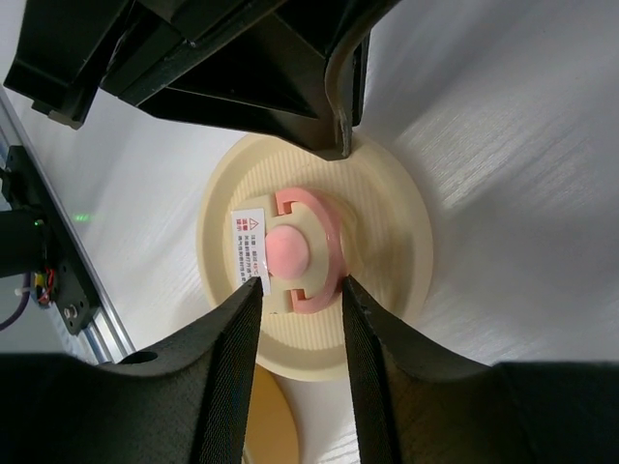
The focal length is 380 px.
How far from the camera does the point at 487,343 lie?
5.82 inches

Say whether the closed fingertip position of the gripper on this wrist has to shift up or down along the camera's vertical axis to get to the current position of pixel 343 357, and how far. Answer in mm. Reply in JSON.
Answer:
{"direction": "down", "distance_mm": 33}

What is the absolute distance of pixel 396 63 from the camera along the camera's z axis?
0.15 metres

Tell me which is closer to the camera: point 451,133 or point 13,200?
point 451,133

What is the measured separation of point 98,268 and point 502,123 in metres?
0.34

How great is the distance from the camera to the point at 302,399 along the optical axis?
0.701 feet

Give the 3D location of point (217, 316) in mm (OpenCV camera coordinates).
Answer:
(-25, 22, 104)

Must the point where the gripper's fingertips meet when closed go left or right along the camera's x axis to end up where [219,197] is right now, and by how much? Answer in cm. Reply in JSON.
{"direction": "left", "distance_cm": 4.3}

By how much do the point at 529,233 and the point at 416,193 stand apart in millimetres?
42

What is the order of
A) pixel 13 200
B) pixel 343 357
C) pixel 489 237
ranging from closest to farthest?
pixel 489 237 → pixel 343 357 → pixel 13 200

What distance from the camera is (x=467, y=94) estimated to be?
138 millimetres

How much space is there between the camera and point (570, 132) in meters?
0.12

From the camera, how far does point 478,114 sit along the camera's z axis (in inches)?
5.38

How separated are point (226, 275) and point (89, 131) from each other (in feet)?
0.67

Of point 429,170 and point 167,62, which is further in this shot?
point 429,170

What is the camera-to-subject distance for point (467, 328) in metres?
0.15

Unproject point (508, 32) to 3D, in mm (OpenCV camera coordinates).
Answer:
(67, -69, 127)

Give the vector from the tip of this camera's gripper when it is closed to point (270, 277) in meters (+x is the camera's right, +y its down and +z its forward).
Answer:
(-0.014, -0.001, 0.022)

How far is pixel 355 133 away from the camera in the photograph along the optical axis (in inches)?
6.10

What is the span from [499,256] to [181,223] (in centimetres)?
19.5

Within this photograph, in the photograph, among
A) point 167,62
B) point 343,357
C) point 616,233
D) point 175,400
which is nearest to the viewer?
point 175,400

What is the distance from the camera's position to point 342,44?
2.82 inches

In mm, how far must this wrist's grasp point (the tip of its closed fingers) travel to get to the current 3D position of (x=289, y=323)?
39

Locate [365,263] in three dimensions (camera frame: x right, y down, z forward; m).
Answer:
(0.023, 0.012, 0.160)

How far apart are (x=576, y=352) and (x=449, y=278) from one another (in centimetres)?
4.9

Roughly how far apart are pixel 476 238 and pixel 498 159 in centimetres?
3.0

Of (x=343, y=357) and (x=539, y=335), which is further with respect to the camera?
(x=343, y=357)
